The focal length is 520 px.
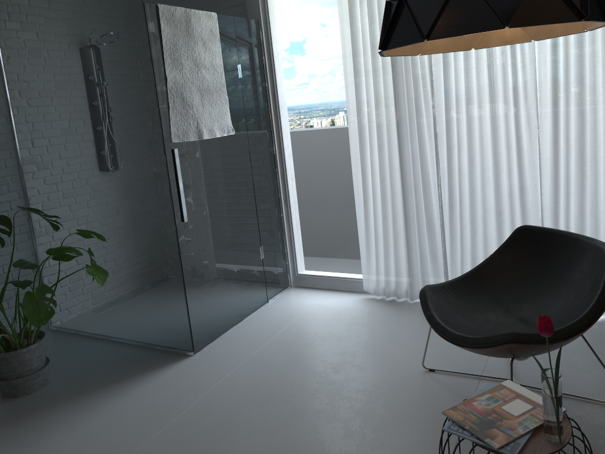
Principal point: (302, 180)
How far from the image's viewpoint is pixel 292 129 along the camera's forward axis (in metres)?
4.04

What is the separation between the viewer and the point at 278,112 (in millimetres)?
4017

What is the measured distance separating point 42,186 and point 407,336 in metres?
2.66

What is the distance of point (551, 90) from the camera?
3024 mm

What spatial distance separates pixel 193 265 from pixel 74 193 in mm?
993

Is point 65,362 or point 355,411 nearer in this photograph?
point 355,411

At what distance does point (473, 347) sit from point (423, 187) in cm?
141

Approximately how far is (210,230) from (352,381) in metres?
1.29

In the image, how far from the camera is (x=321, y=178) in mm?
3993

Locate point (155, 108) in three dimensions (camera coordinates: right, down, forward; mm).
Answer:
(-844, -413, 3001)

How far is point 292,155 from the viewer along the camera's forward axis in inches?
161

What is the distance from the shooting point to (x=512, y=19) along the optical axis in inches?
44.6

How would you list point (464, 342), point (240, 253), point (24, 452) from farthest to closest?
point (240, 253)
point (24, 452)
point (464, 342)

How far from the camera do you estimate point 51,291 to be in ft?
9.33

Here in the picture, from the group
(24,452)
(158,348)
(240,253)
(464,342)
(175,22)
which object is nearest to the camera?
(464,342)

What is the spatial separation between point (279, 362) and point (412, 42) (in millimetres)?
2249

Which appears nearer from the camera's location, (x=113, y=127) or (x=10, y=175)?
(x=113, y=127)

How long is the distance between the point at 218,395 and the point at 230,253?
1034 mm

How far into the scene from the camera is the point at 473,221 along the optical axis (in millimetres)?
3342

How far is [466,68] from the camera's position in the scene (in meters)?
3.18

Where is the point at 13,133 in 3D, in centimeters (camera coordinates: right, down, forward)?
(-204, -33, 368)

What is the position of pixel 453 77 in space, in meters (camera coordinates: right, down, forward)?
(0.96, -0.65, 3.31)

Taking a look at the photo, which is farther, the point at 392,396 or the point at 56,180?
the point at 56,180
